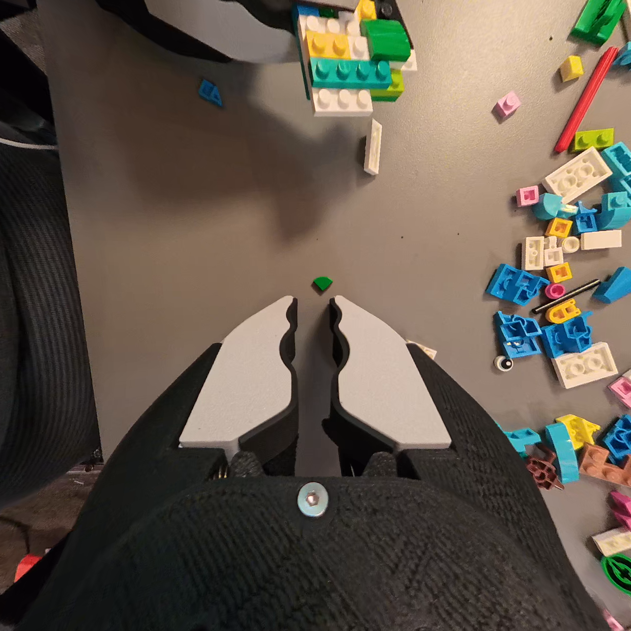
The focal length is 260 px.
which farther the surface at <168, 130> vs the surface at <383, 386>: the surface at <168, 130>
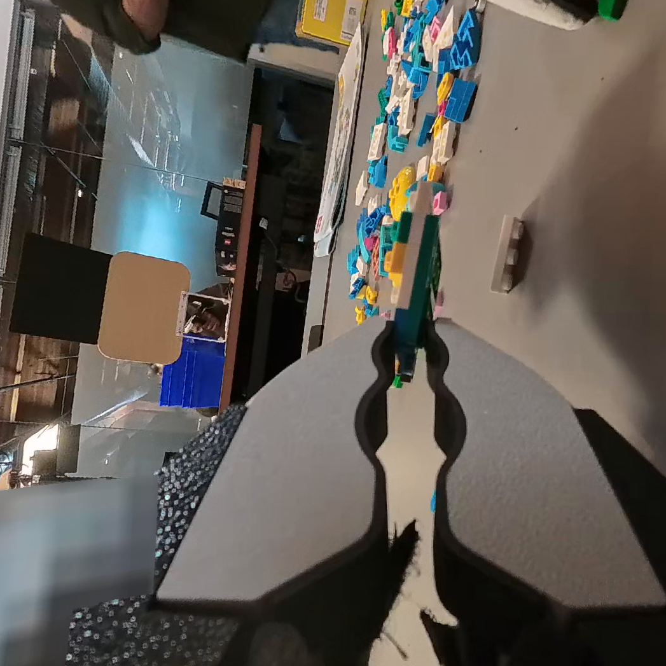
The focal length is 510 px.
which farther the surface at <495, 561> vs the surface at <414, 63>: the surface at <414, 63>
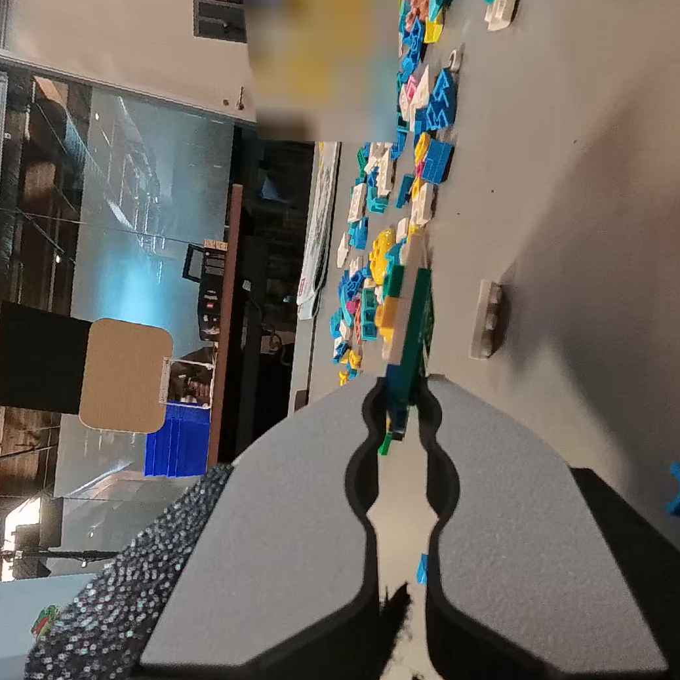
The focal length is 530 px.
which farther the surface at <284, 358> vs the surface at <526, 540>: the surface at <284, 358>
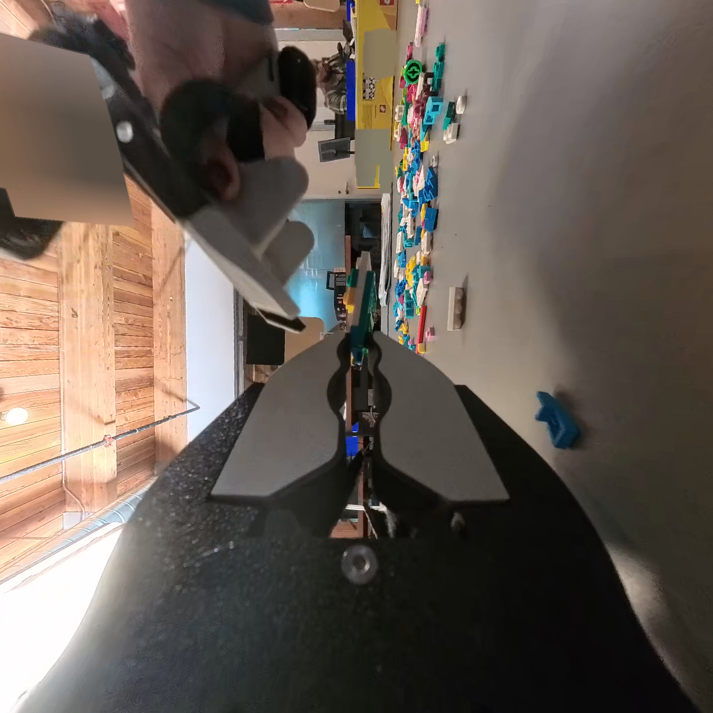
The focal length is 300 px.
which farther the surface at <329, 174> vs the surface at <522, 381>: the surface at <329, 174>
